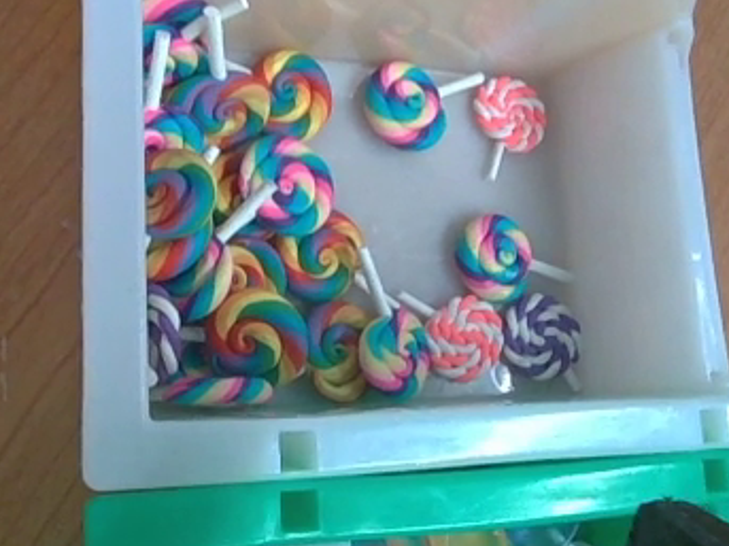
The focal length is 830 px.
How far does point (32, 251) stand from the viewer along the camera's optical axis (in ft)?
0.653

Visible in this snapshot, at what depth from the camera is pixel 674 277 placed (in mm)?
233

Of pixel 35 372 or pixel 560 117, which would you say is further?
pixel 560 117

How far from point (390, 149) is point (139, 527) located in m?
0.146

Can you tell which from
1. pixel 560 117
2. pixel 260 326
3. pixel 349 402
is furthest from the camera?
pixel 560 117

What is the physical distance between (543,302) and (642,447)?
0.087 meters

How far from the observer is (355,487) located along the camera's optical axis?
0.144 meters

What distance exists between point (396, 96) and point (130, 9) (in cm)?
11.3

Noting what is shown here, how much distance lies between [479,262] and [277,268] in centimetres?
6.4

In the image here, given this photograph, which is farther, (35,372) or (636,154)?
(636,154)

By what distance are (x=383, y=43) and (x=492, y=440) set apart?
0.123 m

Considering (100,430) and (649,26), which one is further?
(649,26)

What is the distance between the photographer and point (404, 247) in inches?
9.52

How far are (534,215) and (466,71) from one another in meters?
0.048

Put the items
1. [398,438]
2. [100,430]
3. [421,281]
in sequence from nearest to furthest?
1. [100,430]
2. [398,438]
3. [421,281]

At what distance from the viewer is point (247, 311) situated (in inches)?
7.64

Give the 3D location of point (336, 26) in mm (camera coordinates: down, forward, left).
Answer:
(-65, 220, 8)

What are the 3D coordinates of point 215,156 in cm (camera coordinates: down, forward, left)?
(-3.0, 20.8, 3.8)

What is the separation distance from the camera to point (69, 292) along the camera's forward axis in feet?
0.661

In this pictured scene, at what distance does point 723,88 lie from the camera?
0.311 metres

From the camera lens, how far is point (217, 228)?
7.79 inches

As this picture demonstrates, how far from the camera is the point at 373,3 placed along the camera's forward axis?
210 millimetres

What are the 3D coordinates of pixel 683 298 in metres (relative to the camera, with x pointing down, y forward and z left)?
(0.006, 0.231, -0.082)
